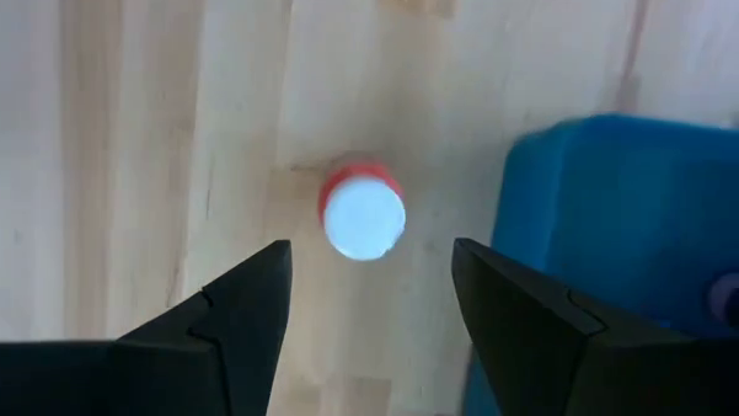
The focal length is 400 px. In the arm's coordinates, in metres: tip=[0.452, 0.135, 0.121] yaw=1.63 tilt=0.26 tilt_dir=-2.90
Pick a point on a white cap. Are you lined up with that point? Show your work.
White cap: pixel (363, 211)
Going straight down, the gripper lands at: (379, 241)
Error right in the picture ≈ -0.005 m
Error up in the picture ≈ 0.010 m
Picture right, in the arm's axes = (cos(yaw), sin(yaw)) = (cos(1.63), sin(1.63)) = (-0.059, 0.998)
Picture up, in the arm's axes = (-sin(yaw), cos(yaw)) = (-0.998, -0.059)
Move = error right × picture right + error up × picture up = -0.005 × (-0.059, 0.998) + 0.010 × (-0.998, -0.059) = (-0.010, -0.006) m
New position = tip + move = (0.452, 0.135) + (-0.010, -0.006) = (0.442, 0.129) m
Length of the move = √((-0.010)² + (-0.006)²) = 0.012 m
Lined up (within 0.02 m)? 0.012 < 0.02, so yes
